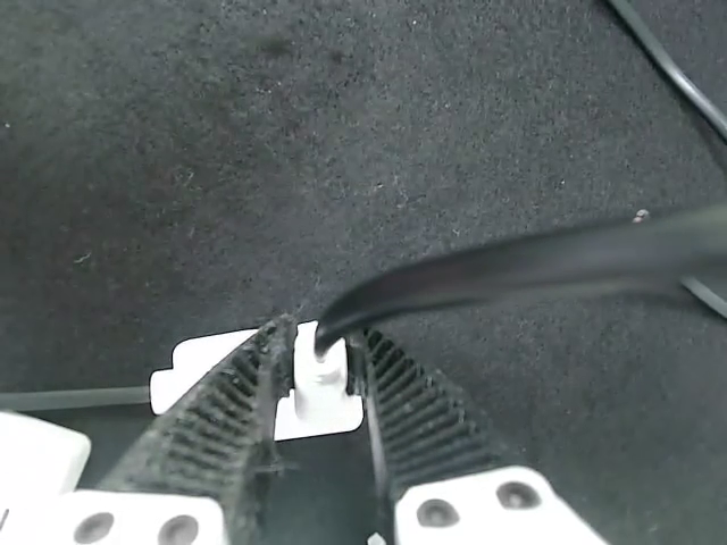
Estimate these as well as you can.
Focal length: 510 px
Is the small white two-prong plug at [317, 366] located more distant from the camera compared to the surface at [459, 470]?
Yes
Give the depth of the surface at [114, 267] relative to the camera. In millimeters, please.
The depth is 150 mm.
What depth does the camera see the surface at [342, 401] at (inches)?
Roughly 4.9 in.
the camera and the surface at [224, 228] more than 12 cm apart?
Yes
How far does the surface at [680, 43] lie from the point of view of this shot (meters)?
0.190 m, roughly.
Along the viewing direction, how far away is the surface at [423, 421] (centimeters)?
I'd estimate 9.4 cm.
